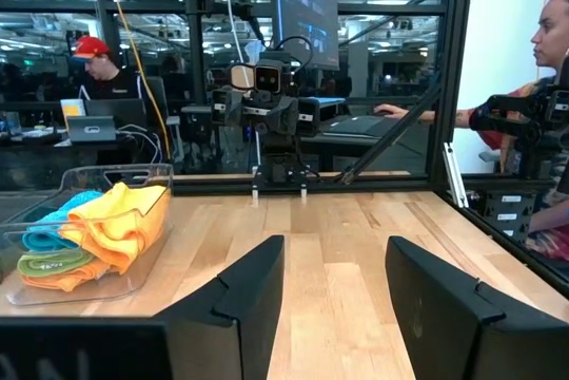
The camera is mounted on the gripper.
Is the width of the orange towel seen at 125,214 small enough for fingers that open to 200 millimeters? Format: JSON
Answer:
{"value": true}
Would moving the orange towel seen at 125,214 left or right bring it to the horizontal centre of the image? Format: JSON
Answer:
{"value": "right"}
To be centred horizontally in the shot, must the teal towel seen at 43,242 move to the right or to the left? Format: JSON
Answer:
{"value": "right"}
